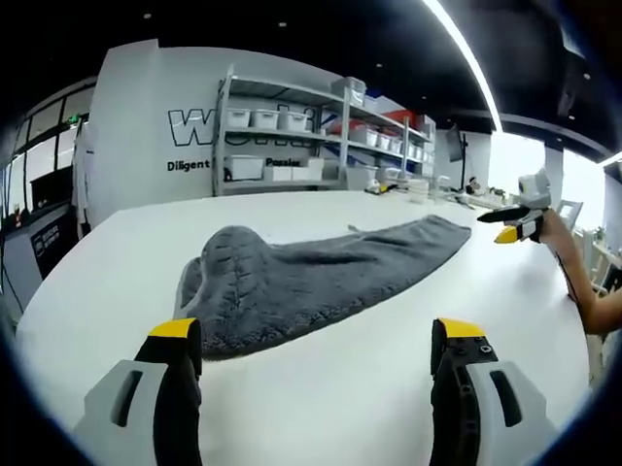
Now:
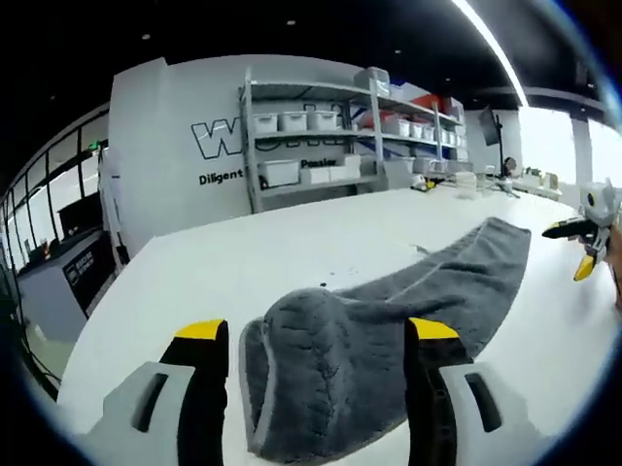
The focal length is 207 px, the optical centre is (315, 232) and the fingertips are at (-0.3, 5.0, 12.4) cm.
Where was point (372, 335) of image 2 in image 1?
[288, 269]
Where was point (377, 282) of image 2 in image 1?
[304, 243]
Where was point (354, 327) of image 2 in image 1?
[273, 262]
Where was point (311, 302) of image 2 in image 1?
[240, 231]
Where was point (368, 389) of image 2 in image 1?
[276, 304]
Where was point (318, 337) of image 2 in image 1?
[238, 251]
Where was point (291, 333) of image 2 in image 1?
[220, 250]
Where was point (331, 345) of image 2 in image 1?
[248, 257]
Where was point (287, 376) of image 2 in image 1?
[211, 280]
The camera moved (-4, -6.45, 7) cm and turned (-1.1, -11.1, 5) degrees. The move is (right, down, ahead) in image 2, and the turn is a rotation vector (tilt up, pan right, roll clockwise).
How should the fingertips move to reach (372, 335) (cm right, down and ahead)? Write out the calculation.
In image 1: (288, 269)
Lens distortion: too large to triangulate
Estimated depth ≈ 19.0 cm
Right of the camera ≈ 6.0 cm
Down from the camera ≈ 10.7 cm
From the fingertips = (right, down, depth) - fingertips = (6.0, 10.7, 19.0) - (-0.3, 5.0, 12.4) = (6.3, 5.7, 6.6) cm
If I closed now, would that point be between the fingertips? no
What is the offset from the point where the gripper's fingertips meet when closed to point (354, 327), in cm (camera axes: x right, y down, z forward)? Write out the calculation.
In image 1: (273, 262)
Lens distortion: too large to triangulate
Estimated depth ≈ 20.1 cm
Right of the camera ≈ 4.2 cm
Down from the camera ≈ 10.1 cm
From the fingertips = (right, down, depth) - fingertips = (4.2, 10.1, 20.1) - (-0.3, 5.0, 12.4) = (4.5, 5.1, 7.7) cm
If I closed now, would that point be between the fingertips? no
